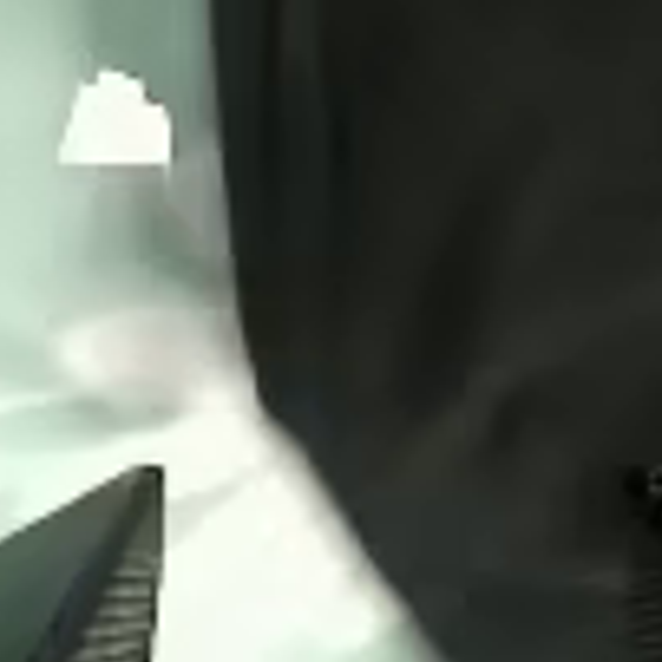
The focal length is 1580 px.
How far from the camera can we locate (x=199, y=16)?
0.145 meters

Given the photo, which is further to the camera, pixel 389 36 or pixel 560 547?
pixel 560 547

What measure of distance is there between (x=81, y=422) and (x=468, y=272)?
1.91 inches

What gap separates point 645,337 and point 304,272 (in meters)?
0.062

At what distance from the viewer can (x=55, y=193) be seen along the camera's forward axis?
152 mm

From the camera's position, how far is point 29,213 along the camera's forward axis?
15.2 centimetres

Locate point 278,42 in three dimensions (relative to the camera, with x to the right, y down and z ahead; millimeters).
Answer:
(-5, -28, 151)

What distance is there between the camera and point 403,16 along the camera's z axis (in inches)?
6.15

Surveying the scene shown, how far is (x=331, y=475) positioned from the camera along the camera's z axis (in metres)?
0.202

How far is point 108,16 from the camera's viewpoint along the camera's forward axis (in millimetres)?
141

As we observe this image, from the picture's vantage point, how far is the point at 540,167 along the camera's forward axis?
181 mm

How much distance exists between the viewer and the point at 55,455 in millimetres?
177

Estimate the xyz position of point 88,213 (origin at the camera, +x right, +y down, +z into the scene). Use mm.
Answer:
(-24, -12, 155)

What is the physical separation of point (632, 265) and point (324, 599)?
65mm

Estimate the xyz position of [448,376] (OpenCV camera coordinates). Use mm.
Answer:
(15, 6, 200)

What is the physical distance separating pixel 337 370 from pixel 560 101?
42 millimetres

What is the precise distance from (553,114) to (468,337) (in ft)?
0.110

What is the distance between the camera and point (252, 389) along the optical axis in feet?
0.610

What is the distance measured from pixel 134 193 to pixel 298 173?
0.018 m

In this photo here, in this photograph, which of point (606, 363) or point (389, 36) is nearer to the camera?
point (389, 36)
